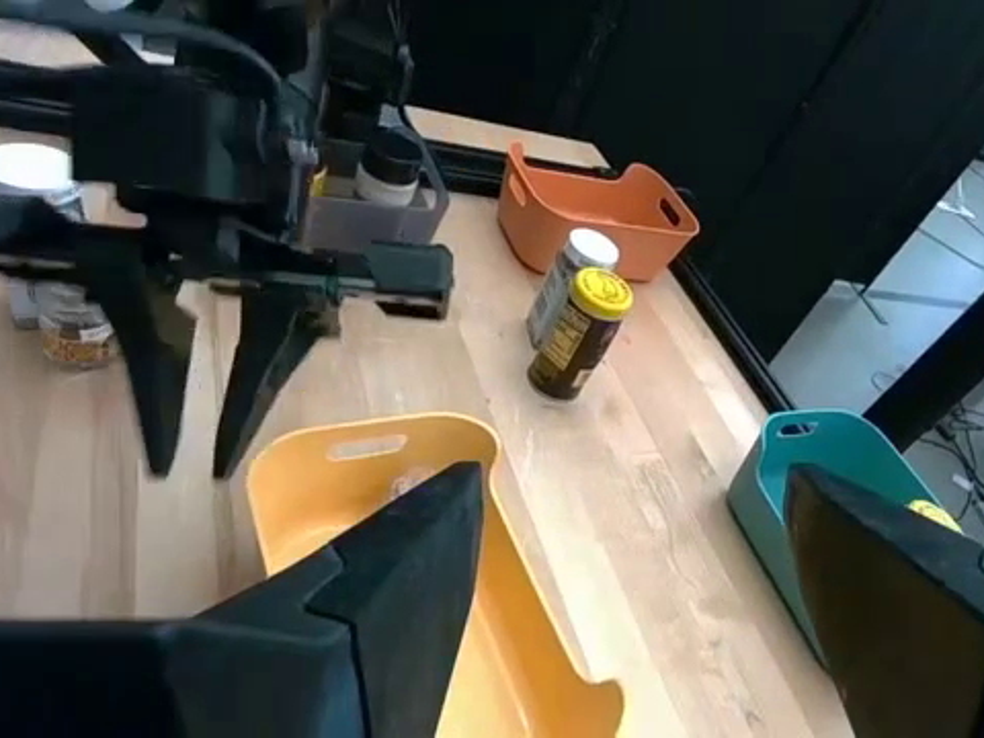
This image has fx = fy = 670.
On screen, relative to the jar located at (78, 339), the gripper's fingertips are lower.
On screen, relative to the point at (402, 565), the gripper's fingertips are higher.
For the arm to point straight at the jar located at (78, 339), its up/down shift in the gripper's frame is 6.3 centimetres down.
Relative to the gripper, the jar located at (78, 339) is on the left.
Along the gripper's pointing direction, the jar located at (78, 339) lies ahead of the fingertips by 27.7 centimetres.
